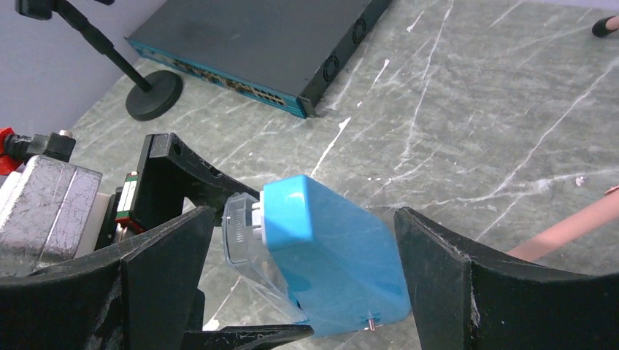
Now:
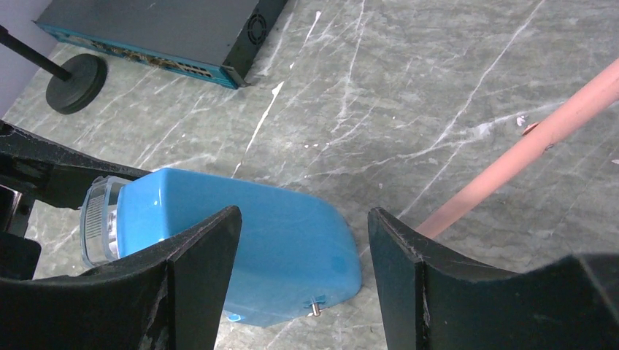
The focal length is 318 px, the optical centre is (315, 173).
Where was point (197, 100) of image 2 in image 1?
[266, 124]
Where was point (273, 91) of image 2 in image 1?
[340, 125]
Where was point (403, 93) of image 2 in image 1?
[465, 142]
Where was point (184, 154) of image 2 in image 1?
[250, 171]
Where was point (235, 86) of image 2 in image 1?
[304, 116]
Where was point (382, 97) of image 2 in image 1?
[444, 143]
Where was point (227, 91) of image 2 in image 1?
[295, 119]
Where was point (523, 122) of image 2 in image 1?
[582, 183]
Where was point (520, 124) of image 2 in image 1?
[579, 184]
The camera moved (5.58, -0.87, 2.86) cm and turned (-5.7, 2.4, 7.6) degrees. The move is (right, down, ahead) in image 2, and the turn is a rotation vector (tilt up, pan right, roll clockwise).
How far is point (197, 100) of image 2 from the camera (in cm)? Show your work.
Same point in image 1: (266, 124)
Lens distortion: small
With the camera's turn undone = (266, 124) rotated by (5.7, -2.4, -7.6) degrees = (243, 99)
Disparity in x = 243 - 197 = 46 px
Pixels from centre = 243 - 315 = -72 px
Depth = (focal length * move right - pixels from centre * move ahead) / disparity = (318 * 5.58 - (-72) * 2.86) / 46 = (1774.44 - (-205.92)) / 46 = 1980.36 / 46 = 43.1 cm
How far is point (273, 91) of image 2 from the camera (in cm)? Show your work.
Same point in image 1: (340, 125)
Lens distortion: small
With the camera's turn undone = (340, 125) rotated by (5.7, -2.4, -7.6) degrees = (318, 90)
Disparity in x = 318 - 273 = 45 px
Pixels from centre = 318 - 315 = 3 px
Depth = (focal length * move right - pixels from centre * move ahead) / disparity = (318 * 5.58 - 3 * 2.86) / 45 = (1774.44 - 8.58) / 45 = 1765.86 / 45 = 39.2 cm
